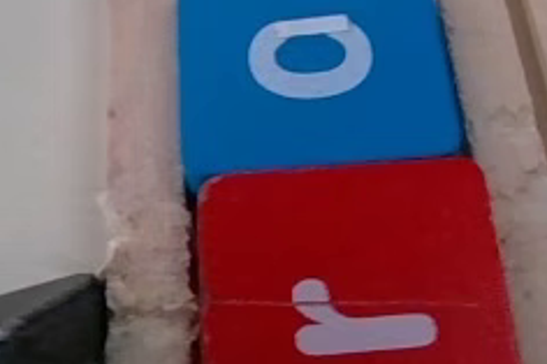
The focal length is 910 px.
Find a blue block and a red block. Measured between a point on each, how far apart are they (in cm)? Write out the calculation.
Blue block: at (311, 59), depth ~ 10.3 cm
Red block: at (358, 330), depth ~ 8.8 cm
Offset in the image plane ~ 3.0 cm
Depth offset = 10.3 - 8.8 = 1.5 cm
Total distance = sqrt(offset in the image plane**2 + depth offset**2) = sqrt(3.0**2 + 1.5**2) = 3.4 cm
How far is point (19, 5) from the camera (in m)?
0.122
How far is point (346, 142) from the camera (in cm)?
9.8
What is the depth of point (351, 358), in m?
0.087
